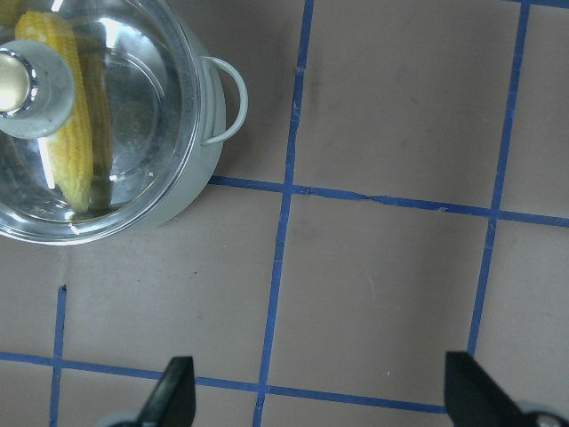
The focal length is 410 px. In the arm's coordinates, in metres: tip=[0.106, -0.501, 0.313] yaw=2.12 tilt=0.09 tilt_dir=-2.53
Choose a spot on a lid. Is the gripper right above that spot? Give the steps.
Lid: pixel (134, 116)
Going straight down, the gripper lands at: (299, 257)
Gap right in the picture ~ -0.167 m
Gap up in the picture ~ 0.156 m
Picture right, in the arm's axes = (cos(yaw), sin(yaw)) = (cos(2.12), sin(2.12)) = (-0.522, 0.853)
Picture up, in the arm's axes = (-sin(yaw), cos(yaw)) = (-0.853, -0.522)
Move = gap right * picture right + gap up * picture up = -0.167 * (-0.522, 0.853) + 0.156 * (-0.853, -0.522) = (-0.046, -0.224) m
Target = tip + move = (0.106, -0.501) + (-0.046, -0.224) = (0.060, -0.725) m
Length of the move = sqrt((-0.046)**2 + (-0.224)**2) = 0.229 m
Lined up (within 0.02 m)? 0.229 >= 0.02, so no
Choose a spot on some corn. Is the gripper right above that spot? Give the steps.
Corn: pixel (72, 134)
Going straight down, the gripper lands at: (299, 257)
Gap right in the picture ~ -0.210 m
Gap up in the picture ~ 0.131 m
Picture right, in the arm's axes = (cos(yaw), sin(yaw)) = (cos(2.12), sin(2.12)) = (-0.522, 0.853)
Picture up, in the arm's axes = (-sin(yaw), cos(yaw)) = (-0.853, -0.522)
Move = gap right * picture right + gap up * picture up = -0.210 * (-0.522, 0.853) + 0.131 * (-0.853, -0.522) = (-0.002, -0.248) m
Target = tip + move = (0.106, -0.501) + (-0.002, -0.248) = (0.104, -0.749) m
Length of the move = sqrt((-0.002)**2 + (-0.248)**2) = 0.248 m
Lined up (within 0.02 m)? 0.248 >= 0.02, so no
